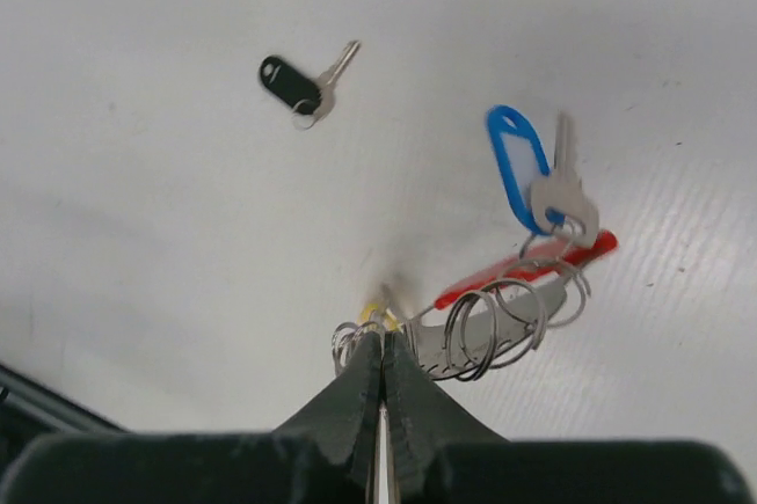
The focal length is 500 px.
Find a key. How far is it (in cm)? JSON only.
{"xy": [559, 197], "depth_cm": 27.3}
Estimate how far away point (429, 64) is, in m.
0.283
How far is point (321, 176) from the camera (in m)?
0.322
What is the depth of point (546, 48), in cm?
26.0
